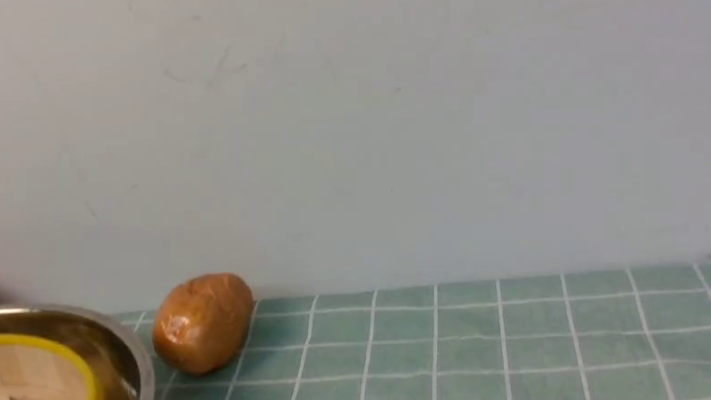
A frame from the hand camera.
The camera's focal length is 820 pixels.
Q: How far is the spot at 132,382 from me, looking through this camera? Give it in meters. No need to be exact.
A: 0.48 m
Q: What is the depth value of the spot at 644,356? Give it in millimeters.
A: 520 mm
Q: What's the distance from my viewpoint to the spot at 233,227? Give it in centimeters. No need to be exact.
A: 62 cm
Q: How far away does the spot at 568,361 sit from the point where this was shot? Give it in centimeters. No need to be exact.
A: 53 cm
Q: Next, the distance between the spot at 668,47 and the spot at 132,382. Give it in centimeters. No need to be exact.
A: 39 cm
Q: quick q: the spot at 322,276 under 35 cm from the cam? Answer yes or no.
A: no
